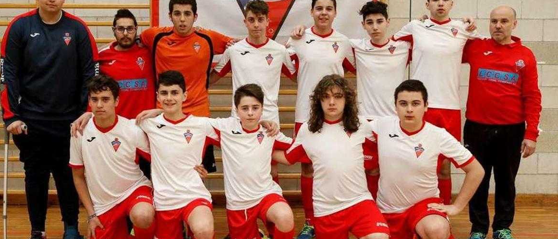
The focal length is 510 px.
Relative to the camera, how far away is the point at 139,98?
3.62 m

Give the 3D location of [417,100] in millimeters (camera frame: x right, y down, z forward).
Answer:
(780, -107, 2886)

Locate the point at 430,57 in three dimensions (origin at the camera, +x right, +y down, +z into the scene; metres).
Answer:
(1.04, -0.42, 3.51)

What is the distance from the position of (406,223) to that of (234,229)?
3.27ft

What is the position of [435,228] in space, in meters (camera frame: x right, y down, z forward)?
(0.85, 0.59, 2.79)

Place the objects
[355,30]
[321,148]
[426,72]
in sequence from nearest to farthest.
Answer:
[321,148] < [426,72] < [355,30]

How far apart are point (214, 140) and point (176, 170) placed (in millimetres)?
292

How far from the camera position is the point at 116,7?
4.56 meters

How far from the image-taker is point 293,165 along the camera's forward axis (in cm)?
483

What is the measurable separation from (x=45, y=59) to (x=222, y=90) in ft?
5.47

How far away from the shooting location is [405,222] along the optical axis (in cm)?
294

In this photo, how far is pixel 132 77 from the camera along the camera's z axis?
11.7ft

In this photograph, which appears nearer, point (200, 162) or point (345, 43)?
point (200, 162)

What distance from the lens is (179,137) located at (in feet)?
9.93

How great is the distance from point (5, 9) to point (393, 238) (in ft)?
12.9

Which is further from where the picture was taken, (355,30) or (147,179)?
(355,30)

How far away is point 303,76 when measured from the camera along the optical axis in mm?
3600

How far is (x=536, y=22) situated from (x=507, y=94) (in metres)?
1.72

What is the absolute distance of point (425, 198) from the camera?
2.97m

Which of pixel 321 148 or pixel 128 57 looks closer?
pixel 321 148

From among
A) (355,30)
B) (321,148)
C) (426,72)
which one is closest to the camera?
(321,148)

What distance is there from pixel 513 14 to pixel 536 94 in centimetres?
55

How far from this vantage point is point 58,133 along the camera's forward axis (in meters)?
3.37
